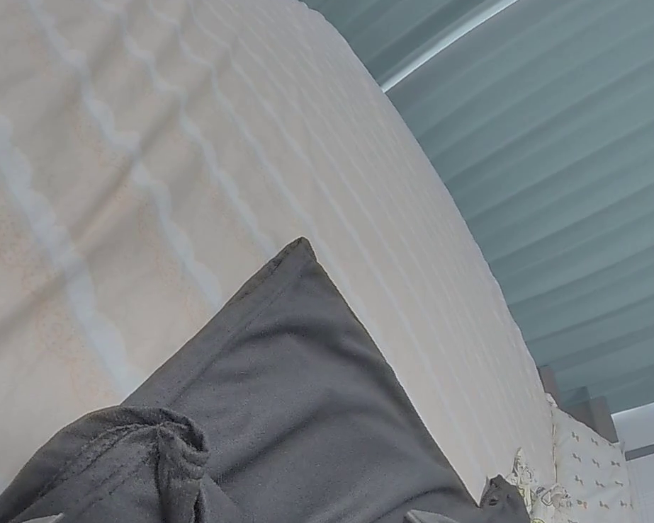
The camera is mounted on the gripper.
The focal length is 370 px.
Who's closer to the camera, the surface at column 352, row 378 or the surface at column 71, row 291?
surface at column 71, row 291

Who's closer to the camera, the surface at column 498, row 320 or the surface at column 190, row 382?
surface at column 190, row 382

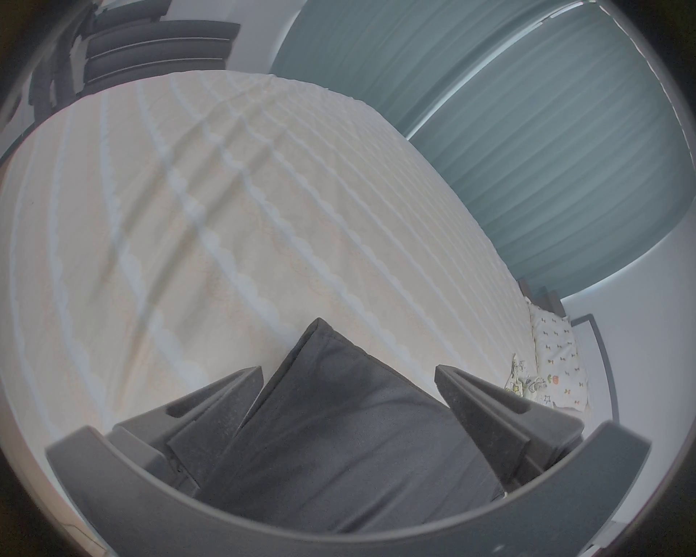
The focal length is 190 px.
Who's closer to the camera, the surface at column 210, row 193 or the surface at column 217, row 333?
surface at column 217, row 333

Who's closer to the camera, the surface at column 268, row 318 or the surface at column 443, row 428?
surface at column 268, row 318

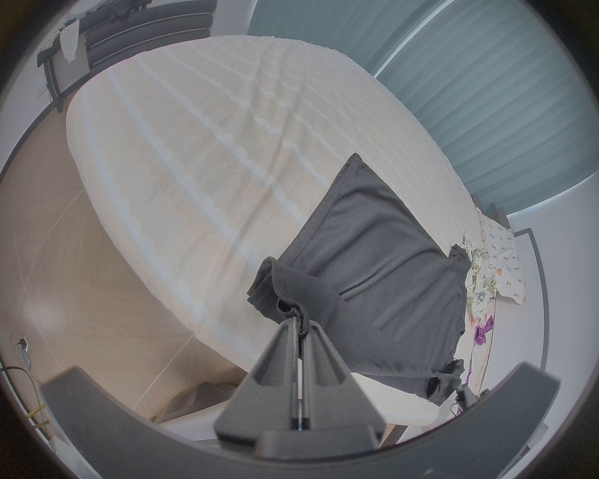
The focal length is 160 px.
Who's closer to the camera, the surface at column 337, row 147 or the surface at column 241, row 164?
surface at column 241, row 164

Who's closer to the camera, the surface at column 345, row 220 or the surface at column 211, row 307?
surface at column 211, row 307

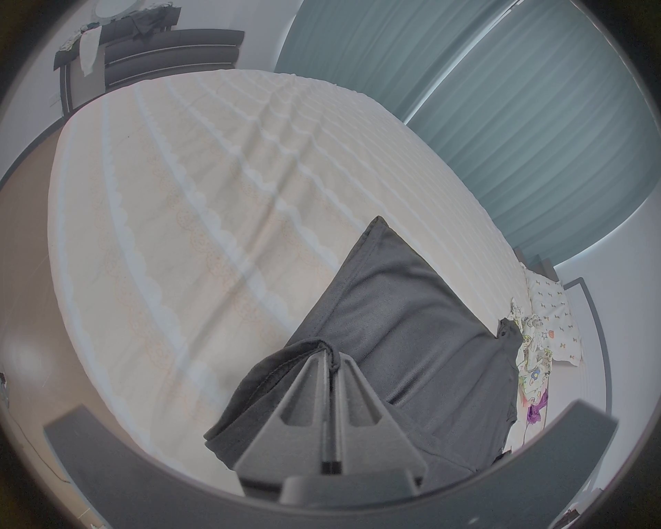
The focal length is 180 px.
Who's closer to the camera, the surface at column 233, row 133 or the surface at column 326, row 140?
surface at column 233, row 133

Who's closer to the camera, the surface at column 303, row 314 or the surface at column 363, row 265?
surface at column 303, row 314

